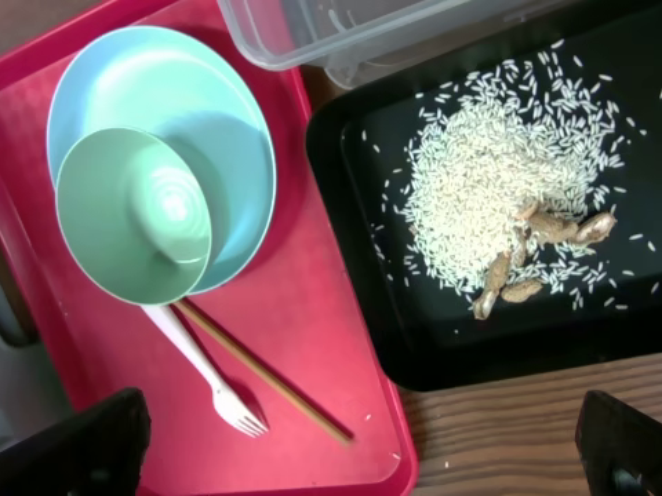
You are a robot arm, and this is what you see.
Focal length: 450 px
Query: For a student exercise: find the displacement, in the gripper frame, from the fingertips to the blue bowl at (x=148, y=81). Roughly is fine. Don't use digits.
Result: Left: fifteen centimetres / up: five centimetres / forward: twenty-six centimetres.
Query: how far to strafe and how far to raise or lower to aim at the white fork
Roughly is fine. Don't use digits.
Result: Left: ten centimetres / down: twenty-one centimetres.
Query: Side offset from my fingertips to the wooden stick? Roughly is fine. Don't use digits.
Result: Left: fourteen centimetres.
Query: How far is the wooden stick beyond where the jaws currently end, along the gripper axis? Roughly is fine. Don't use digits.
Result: Twenty-three centimetres.
